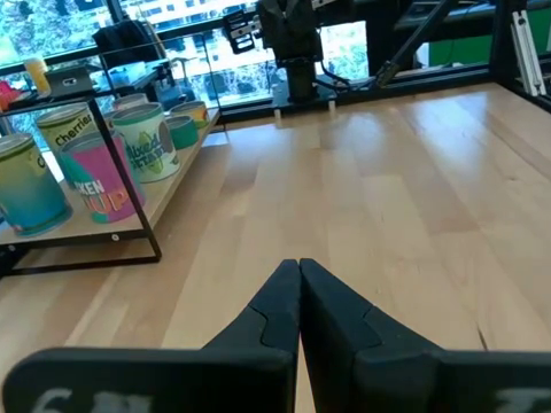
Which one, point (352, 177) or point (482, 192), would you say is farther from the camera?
point (352, 177)

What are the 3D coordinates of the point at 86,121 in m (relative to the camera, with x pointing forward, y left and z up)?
(0.463, 0.241, 0.109)

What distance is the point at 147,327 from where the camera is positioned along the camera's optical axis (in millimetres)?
319

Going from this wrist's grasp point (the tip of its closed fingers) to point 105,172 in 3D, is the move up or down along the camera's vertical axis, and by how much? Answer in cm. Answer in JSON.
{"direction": "up", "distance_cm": 5.5}

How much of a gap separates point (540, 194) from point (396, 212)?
0.467 ft

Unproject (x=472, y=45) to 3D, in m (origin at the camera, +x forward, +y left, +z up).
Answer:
(1.015, -0.527, 0.433)

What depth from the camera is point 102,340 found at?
316 millimetres

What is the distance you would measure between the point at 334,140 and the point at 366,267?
0.30 metres

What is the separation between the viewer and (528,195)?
38.7 centimetres

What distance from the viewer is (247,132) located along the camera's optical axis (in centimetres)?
70.2

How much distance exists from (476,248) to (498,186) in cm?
11.5

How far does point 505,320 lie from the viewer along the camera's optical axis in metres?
0.27

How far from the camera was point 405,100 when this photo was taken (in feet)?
2.28

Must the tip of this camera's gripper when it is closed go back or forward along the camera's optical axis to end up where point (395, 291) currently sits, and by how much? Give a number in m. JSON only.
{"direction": "forward", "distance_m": 0.197}

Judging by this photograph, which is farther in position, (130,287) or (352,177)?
(352,177)

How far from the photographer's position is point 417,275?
318mm

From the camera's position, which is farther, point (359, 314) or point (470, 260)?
point (470, 260)

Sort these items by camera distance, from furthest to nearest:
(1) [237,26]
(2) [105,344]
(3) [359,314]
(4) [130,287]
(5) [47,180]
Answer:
(1) [237,26] > (5) [47,180] > (4) [130,287] > (2) [105,344] > (3) [359,314]

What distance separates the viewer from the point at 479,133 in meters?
0.53

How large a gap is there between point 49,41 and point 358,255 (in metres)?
3.58

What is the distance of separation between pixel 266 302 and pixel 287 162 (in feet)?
1.61

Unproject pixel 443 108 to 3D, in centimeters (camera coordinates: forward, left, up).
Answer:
(63.3, -28.1, 16.5)

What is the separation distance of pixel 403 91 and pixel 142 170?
0.52 metres

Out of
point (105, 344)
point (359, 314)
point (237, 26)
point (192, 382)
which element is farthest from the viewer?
point (237, 26)

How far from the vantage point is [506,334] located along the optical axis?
0.844 ft

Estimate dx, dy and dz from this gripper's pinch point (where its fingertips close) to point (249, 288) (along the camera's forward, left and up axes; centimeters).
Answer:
(23.1, 3.0, -5.5)

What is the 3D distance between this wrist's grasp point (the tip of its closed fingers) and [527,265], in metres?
0.28
